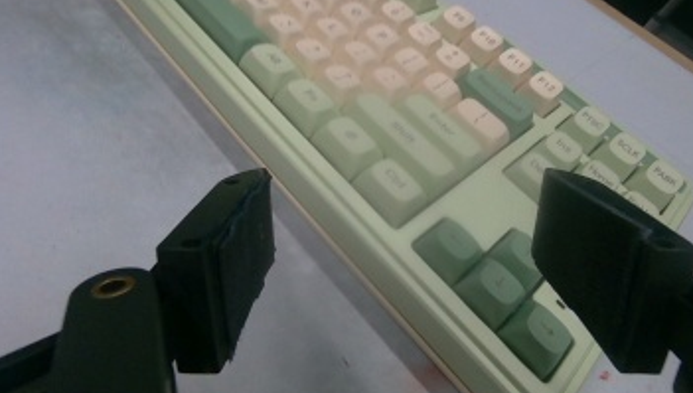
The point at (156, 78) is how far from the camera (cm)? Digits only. 18.8
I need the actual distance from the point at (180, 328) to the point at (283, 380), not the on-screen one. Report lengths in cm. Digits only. 6.7
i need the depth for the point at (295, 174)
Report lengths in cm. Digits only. 15.6
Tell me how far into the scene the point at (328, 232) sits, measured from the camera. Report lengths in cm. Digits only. 15.4
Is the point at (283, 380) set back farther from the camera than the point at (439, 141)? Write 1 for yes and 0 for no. 0
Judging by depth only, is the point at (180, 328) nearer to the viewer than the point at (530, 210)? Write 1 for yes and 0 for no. 1
